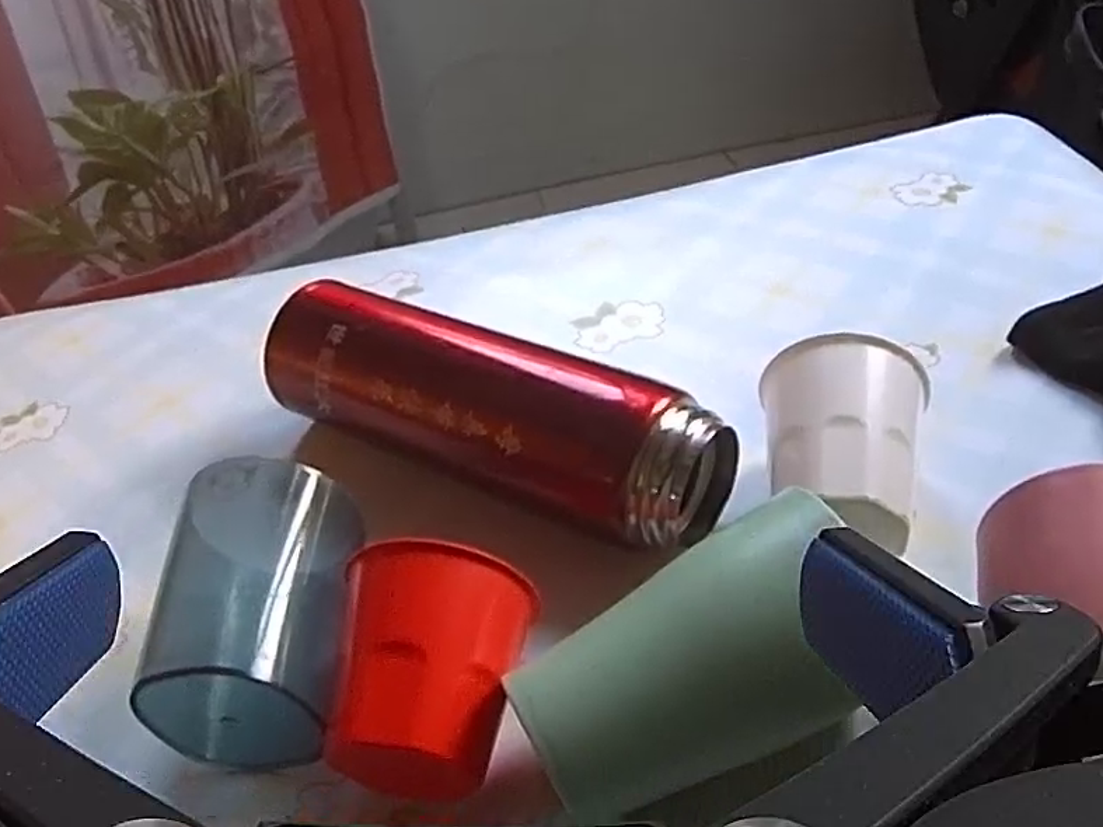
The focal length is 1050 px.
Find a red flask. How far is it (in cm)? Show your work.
Position in the image: (496, 429)
Edge pixels: (470, 483), (527, 343)
Span in the image = √((527 − 470)² + (483 − 343)²) = 151 px
Real span ≈ 5.7 cm
Depth = focal length × real span / span in the image = 1050 × 5.7 / 151 = 39.6 cm
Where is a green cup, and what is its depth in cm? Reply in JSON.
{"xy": [686, 695], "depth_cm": 26.5}
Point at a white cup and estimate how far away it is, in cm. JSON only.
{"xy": [840, 436], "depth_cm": 33.3}
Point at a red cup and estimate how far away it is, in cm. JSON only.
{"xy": [426, 667], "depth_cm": 29.3}
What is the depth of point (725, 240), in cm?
53.9
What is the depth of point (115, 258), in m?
1.11
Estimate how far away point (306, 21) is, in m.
1.14
